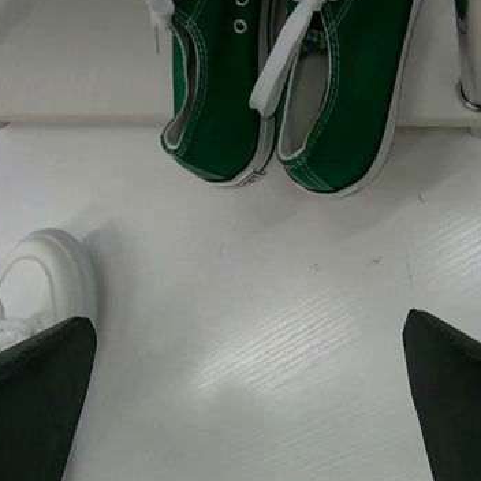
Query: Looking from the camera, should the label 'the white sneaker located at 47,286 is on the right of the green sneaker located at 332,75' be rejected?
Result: yes
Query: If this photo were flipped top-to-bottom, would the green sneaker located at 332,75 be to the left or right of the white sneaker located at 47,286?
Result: right
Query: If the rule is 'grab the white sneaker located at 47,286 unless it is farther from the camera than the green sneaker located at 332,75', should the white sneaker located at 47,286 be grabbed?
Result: no
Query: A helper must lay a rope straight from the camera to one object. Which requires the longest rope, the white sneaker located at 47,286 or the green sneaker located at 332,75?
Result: the white sneaker
